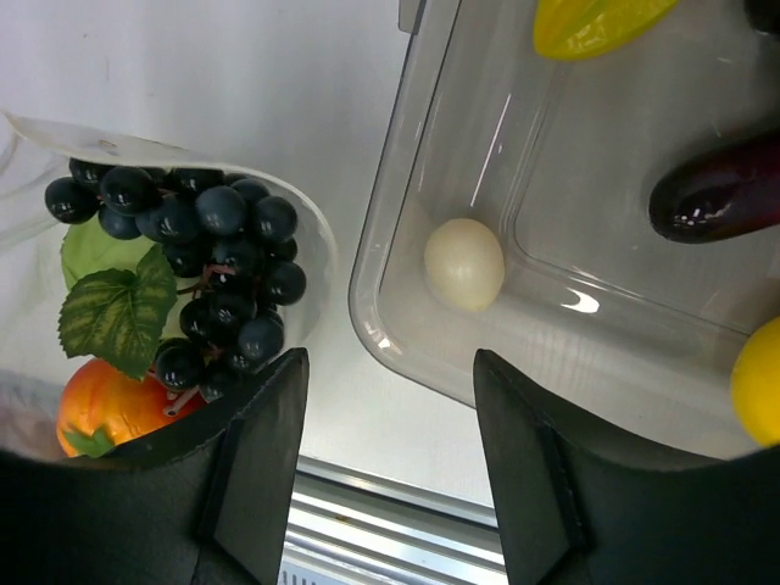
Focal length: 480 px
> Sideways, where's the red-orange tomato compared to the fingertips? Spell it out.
Fourteen centimetres left
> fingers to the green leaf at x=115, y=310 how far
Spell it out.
Eleven centimetres
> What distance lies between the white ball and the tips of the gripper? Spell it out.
Fifteen centimetres
